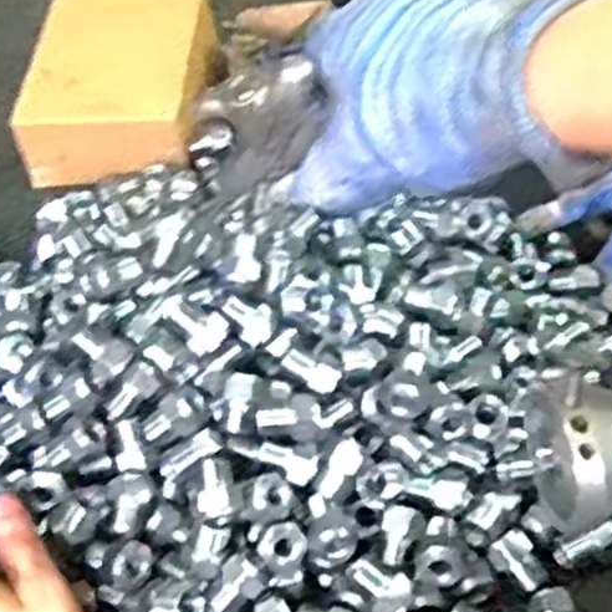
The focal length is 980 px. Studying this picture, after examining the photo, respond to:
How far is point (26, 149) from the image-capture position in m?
0.684

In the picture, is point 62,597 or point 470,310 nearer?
point 62,597

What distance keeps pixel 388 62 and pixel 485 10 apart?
0.112 ft

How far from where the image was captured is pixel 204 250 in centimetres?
50.8

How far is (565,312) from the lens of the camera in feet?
1.881

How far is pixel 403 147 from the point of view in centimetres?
31.7

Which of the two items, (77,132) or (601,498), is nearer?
(601,498)

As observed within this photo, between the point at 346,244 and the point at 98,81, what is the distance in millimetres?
256

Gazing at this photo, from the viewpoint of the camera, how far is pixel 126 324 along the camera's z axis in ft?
1.686

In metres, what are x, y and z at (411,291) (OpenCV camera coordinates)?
(0.058, -0.008, 0.545)

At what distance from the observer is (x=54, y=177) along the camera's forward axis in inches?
27.72

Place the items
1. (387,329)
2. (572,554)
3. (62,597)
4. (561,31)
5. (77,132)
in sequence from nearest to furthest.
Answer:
(561,31)
(62,597)
(572,554)
(387,329)
(77,132)

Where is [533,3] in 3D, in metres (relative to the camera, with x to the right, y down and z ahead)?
(0.069, -0.092, 0.305)

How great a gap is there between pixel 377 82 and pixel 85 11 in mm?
483

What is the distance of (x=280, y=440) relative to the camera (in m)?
0.470

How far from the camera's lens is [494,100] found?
0.299m

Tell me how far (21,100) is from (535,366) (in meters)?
0.395

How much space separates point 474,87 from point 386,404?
0.212 m

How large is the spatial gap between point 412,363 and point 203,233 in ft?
0.429

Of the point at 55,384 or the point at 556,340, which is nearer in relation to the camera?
the point at 55,384

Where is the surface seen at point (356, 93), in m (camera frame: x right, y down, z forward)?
(0.016, -0.068, 0.320)

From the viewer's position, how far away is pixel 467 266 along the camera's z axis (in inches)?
23.01

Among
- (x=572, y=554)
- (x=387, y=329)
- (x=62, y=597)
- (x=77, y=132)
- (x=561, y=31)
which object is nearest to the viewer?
(x=561, y=31)
